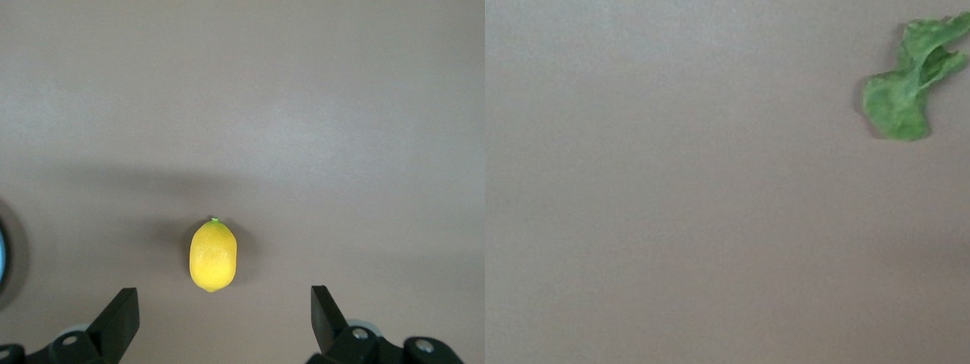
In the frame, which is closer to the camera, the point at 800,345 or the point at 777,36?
the point at 777,36

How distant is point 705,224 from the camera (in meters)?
0.61

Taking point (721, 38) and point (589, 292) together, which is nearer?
point (721, 38)

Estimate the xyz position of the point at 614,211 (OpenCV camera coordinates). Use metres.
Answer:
(-0.109, 0.029, 0.626)

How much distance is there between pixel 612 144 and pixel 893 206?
0.28m

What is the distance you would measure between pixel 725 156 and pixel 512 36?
22.5cm

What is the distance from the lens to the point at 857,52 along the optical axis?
0.55 meters

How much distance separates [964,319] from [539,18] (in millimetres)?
499

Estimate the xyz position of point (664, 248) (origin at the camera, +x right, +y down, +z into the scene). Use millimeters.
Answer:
(-61, 67, 624)

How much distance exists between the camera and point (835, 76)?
55.8 cm

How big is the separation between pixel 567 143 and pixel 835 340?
0.33 meters

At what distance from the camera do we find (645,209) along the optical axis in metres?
0.62

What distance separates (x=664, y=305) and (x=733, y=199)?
0.440 ft

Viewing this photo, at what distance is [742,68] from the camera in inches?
22.61

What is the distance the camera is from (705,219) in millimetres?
609

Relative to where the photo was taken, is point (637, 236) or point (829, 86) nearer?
point (829, 86)

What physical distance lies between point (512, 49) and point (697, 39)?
0.575ft

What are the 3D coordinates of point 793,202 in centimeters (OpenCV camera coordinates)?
(6.5, 2.1, 58.9)

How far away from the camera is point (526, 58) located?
612 millimetres

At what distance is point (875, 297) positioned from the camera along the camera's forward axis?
59.1 centimetres

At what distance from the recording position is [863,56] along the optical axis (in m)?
0.55
